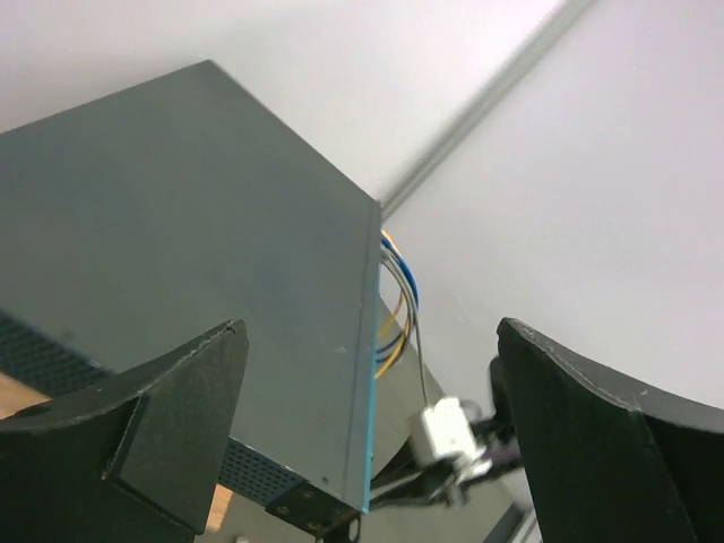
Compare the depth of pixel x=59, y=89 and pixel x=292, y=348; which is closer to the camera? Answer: pixel x=292, y=348
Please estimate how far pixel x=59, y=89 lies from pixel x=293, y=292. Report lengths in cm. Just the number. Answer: 38.2
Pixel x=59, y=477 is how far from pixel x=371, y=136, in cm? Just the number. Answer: 85.7
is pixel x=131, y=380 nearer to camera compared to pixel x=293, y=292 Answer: yep
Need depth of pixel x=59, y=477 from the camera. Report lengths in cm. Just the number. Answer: 6.2
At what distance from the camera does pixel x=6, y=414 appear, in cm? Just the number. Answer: 43.1
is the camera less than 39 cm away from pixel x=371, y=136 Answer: nope
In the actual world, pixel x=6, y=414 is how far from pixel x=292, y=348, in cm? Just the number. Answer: 33.7
